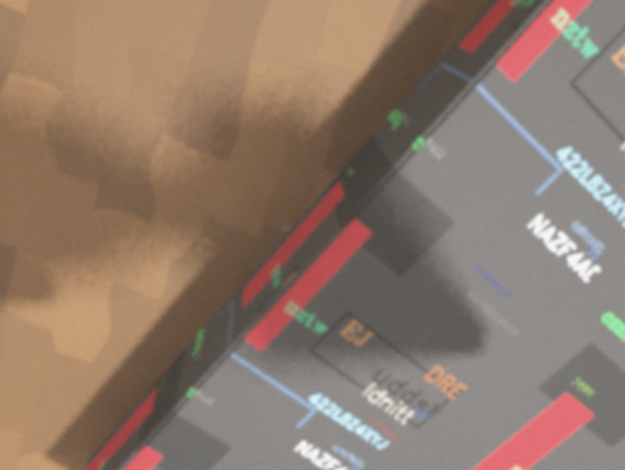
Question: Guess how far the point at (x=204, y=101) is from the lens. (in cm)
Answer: 15.4 centimeters.

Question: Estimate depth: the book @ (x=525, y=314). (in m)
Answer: 0.146 meters.

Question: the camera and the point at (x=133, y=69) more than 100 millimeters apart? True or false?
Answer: True.

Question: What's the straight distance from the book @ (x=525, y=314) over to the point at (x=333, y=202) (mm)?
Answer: 51 millimeters.

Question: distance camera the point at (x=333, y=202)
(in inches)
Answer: 5.9 inches.

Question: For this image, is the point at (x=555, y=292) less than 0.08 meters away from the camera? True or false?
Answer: False.

